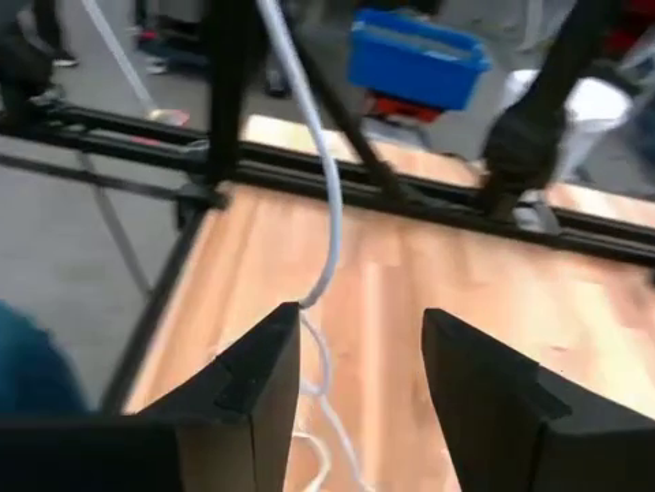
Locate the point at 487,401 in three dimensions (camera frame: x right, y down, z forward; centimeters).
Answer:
(2.7, 2.6, 7.3)

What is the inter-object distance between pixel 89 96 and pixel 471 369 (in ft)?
7.64

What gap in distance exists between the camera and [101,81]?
2.11 m

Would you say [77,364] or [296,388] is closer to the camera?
[296,388]

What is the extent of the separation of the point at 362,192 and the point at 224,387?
1.693 feet

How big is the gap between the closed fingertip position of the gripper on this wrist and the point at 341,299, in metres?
0.34

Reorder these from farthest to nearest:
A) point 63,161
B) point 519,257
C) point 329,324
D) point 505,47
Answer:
point 505,47 > point 63,161 > point 519,257 > point 329,324

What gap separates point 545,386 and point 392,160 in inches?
24.47

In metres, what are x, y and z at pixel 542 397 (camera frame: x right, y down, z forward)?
(0.031, 0.022, 0.064)

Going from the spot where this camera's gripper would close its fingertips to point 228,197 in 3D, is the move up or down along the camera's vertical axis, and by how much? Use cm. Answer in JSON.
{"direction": "up", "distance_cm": 7.7}

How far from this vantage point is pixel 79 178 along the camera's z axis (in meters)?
1.60

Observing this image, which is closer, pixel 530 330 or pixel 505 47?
pixel 530 330

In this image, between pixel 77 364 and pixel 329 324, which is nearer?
pixel 329 324

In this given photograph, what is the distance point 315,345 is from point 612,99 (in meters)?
1.65

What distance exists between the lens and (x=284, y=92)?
90.20 inches

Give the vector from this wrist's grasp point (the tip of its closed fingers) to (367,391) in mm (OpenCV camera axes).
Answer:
(25, 106, 270)

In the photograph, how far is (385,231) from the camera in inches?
21.42

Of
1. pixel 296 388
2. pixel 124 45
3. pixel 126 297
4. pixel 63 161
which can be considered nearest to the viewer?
pixel 296 388

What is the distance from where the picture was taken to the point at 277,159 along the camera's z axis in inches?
22.95

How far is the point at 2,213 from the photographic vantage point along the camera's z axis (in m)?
1.40

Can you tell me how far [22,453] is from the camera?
0.03 meters

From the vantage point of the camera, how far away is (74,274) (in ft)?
4.25

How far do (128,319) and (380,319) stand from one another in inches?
39.35

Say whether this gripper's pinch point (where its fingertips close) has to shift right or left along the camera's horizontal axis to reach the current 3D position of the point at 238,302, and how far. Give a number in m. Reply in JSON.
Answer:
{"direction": "left", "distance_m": 0.095}

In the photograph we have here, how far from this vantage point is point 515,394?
6.6cm

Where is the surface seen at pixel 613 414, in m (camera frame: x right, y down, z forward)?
(0.039, 0.023, 0.060)

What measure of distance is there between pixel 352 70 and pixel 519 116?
1445 mm
